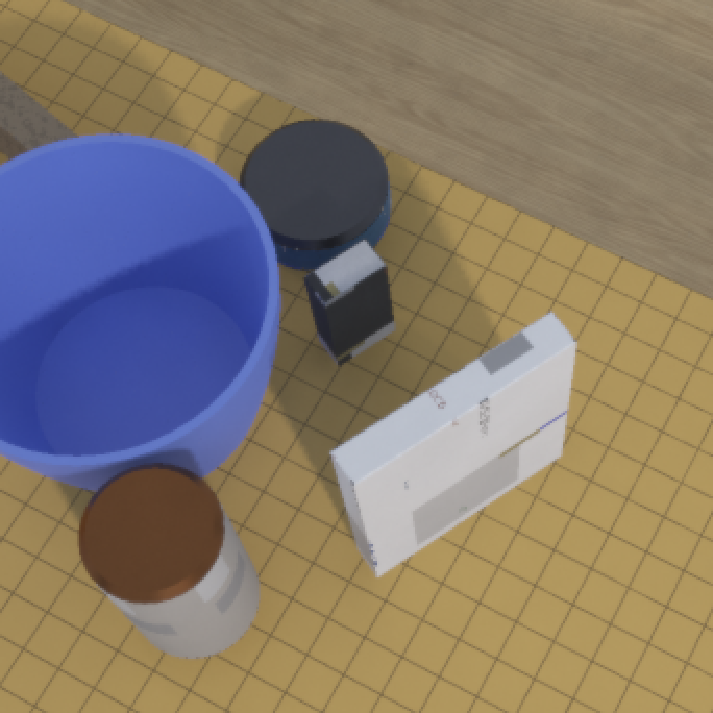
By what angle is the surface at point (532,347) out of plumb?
90 degrees
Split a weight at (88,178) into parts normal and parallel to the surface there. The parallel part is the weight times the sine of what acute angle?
81 degrees
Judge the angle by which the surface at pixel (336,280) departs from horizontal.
1 degree
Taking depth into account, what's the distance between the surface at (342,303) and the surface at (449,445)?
12.8 centimetres
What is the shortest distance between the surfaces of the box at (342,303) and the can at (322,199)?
2.8 centimetres
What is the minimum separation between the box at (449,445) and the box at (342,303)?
9.5 centimetres
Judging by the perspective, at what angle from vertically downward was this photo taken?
24 degrees
